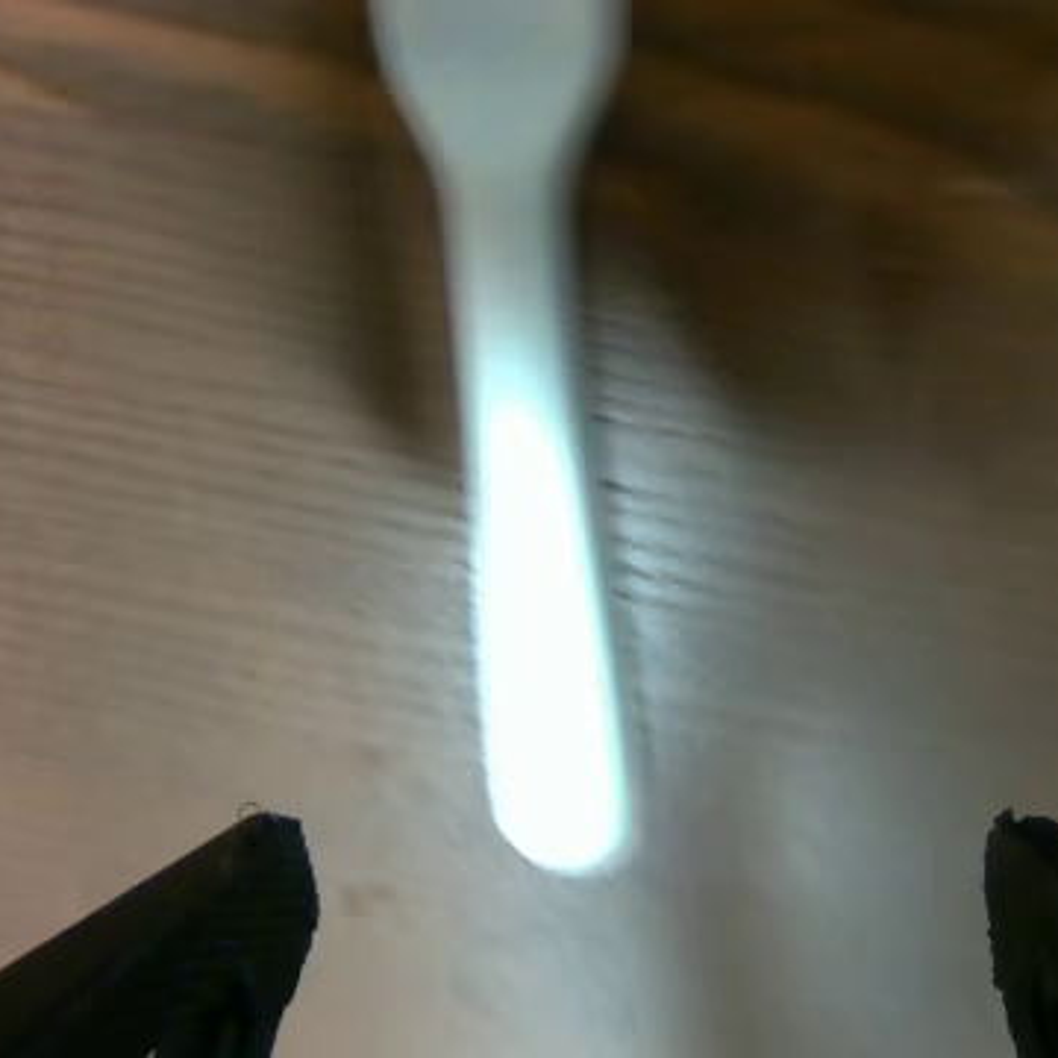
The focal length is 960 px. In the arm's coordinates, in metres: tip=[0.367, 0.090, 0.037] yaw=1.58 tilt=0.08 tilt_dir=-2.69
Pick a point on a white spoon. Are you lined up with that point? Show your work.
White spoon: at (498, 63)
Spot straight below the gripper: (644, 630)
Offset right in the picture ≈ -0.018 m
Offset up in the picture ≈ 0.076 m
Picture right, in the arm's axes = (cos(yaw), sin(yaw)) = (cos(1.58), sin(1.58)) = (-0.009, 1.000)
Picture up, in the arm's axes = (-sin(yaw), cos(yaw)) = (-1.000, -0.009)
Move = offset right × picture right + offset up × picture up = -0.018 × (-0.009, 1.000) + 0.076 × (-1.000, -0.009) = (-0.076, -0.019) m
New position = tip + move = (0.367, 0.090) + (-0.076, -0.019) = (0.291, 0.071) m
Length of the move = √((-0.076)² + (-0.019)²) = 0.078 m
Lined up (within 0.02 m)? 0.078 ≥ 0.02, so no
